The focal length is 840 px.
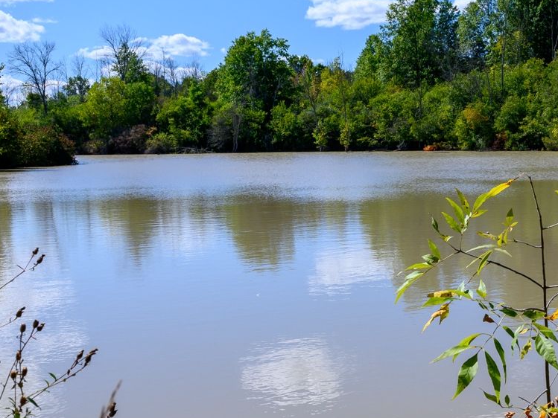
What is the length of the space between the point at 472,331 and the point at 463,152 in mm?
37527

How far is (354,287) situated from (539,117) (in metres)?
37.8

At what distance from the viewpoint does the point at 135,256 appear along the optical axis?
9.97 meters

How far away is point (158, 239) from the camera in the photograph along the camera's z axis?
37.2ft

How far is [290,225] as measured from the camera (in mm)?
12217

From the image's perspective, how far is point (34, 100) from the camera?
209 ft

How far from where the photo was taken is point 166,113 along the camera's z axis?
5504 cm

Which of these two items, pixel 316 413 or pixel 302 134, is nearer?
pixel 316 413

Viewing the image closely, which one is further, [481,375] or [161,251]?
[161,251]

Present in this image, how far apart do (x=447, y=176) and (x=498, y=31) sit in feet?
121

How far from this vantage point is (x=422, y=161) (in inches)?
1289

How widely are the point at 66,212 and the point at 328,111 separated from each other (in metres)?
38.9

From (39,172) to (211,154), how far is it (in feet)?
63.2

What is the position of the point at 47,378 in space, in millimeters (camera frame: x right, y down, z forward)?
(-1360, 1025, 5238)

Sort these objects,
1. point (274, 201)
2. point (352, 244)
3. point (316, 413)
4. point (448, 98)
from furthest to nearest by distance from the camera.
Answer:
point (448, 98) → point (274, 201) → point (352, 244) → point (316, 413)

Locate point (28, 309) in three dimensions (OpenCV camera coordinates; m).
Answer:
(-1.98, 0.83, 7.12)

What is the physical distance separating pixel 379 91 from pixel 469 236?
1894 inches

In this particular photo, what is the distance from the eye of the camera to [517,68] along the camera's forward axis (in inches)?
1976

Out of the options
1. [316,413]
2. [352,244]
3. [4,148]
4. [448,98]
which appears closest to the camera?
[316,413]

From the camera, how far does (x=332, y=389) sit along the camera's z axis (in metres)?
4.67

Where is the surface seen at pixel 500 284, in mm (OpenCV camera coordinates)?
(1931, 655, 7111)

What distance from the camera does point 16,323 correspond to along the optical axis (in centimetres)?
667

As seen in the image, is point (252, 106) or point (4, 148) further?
point (252, 106)
